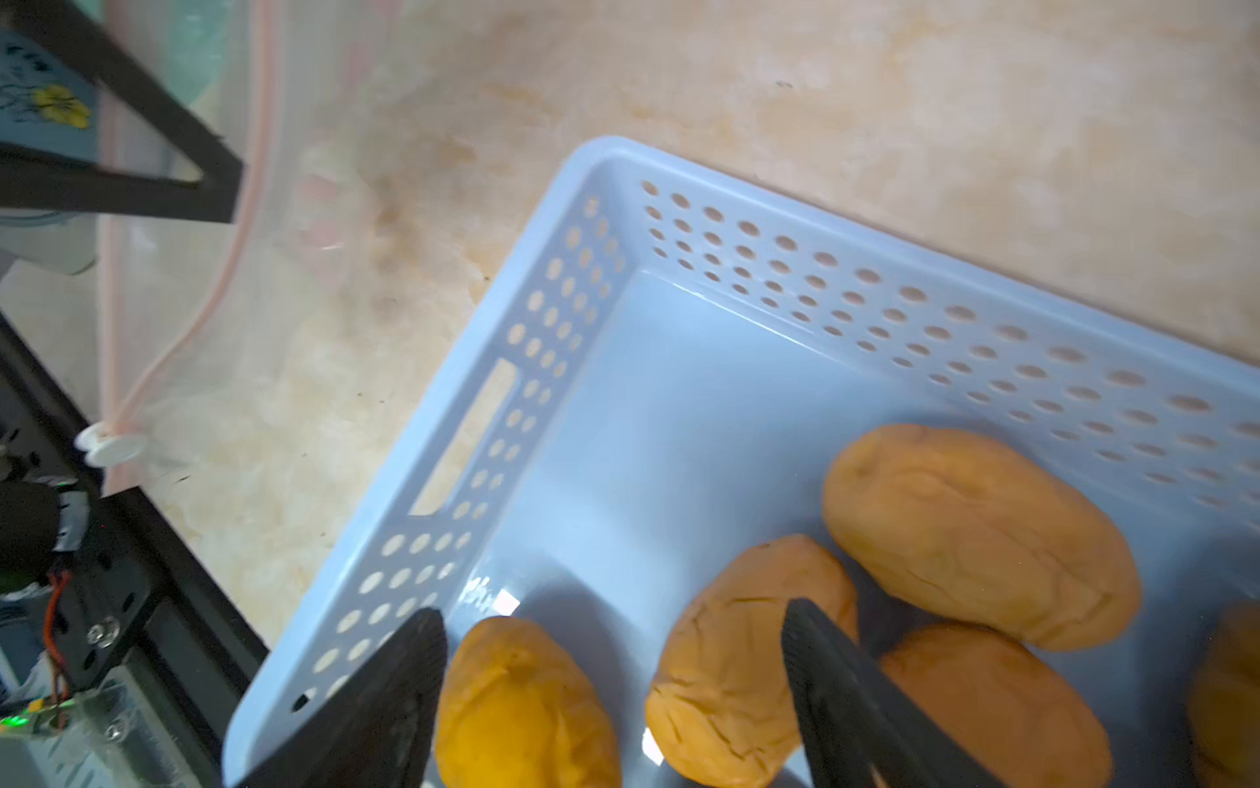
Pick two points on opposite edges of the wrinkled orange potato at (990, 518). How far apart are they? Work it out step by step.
True size ≈ 5.6 cm
Edge pixels: (957, 619), (1013, 451)
Apparent size = √((1013 − 957)² + (619 − 451)²) = 177 px
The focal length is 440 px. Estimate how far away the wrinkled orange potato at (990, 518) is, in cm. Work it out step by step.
Depth = focal length × true size ÷ apparent size = 440 × 5.6 ÷ 177 = 13.9 cm
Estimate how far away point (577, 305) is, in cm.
20.5
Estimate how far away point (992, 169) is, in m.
0.218
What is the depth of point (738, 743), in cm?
13.9
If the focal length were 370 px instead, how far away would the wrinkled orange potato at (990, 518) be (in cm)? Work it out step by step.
Depth = focal length × true size ÷ apparent size = 370 × 5.6 ÷ 177 = 11.7 cm
